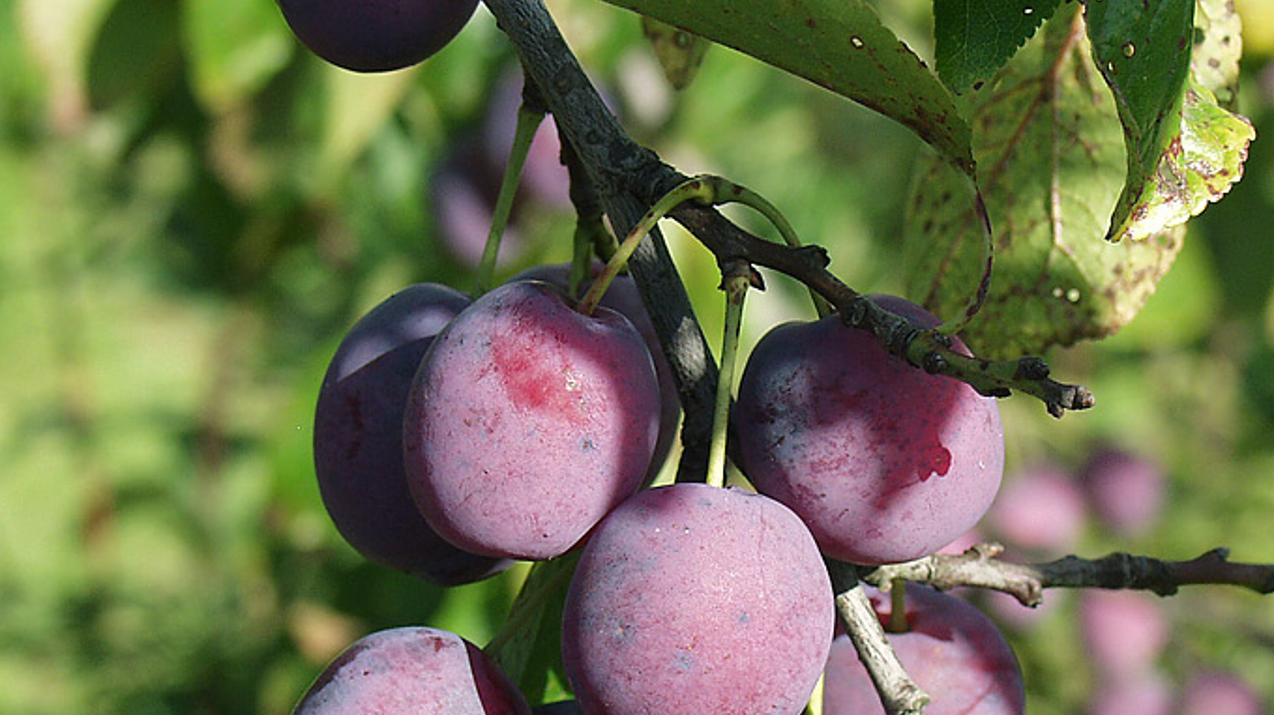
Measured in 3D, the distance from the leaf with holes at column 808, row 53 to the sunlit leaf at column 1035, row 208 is 89 millimeters.
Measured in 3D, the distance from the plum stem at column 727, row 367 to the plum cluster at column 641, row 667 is 37 millimeters.
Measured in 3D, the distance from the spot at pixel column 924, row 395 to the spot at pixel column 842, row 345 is 12 millimeters.
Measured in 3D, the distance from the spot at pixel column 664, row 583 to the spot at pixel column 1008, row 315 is 107 millimeters.
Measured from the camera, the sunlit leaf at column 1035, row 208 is 364 millimeters away.
